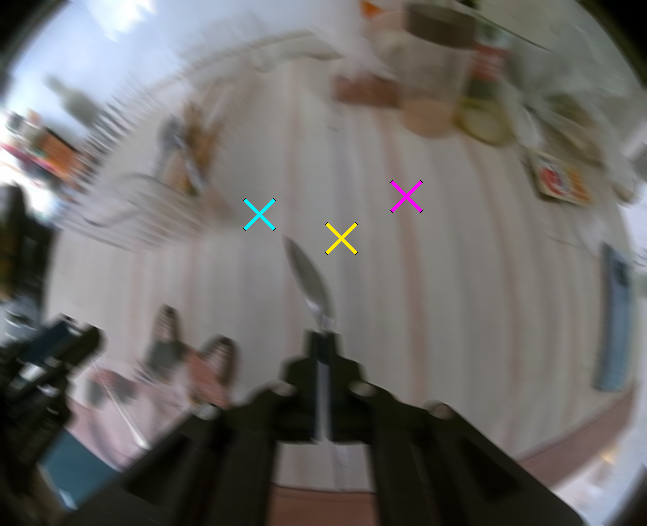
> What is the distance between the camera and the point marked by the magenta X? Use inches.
7.1 in
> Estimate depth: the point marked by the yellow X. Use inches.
7.1 in
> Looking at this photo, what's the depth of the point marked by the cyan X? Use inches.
7.8 in
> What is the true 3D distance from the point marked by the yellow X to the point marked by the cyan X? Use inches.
2.8 in
